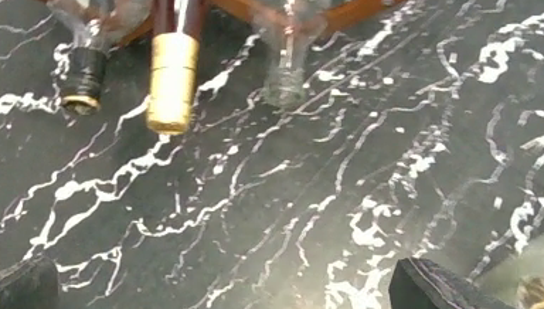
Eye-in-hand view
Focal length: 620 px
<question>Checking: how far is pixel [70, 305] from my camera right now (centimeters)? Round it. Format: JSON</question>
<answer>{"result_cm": 49}</answer>
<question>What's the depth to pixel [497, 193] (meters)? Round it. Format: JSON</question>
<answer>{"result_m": 0.52}</answer>
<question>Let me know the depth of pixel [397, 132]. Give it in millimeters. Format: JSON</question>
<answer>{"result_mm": 544}</answer>
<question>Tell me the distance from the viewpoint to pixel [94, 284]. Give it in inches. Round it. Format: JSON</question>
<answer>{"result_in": 19}</answer>
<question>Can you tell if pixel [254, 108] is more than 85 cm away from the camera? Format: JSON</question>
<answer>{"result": false}</answer>
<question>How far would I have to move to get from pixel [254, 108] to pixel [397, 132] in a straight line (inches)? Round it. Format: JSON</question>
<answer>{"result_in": 5}</answer>
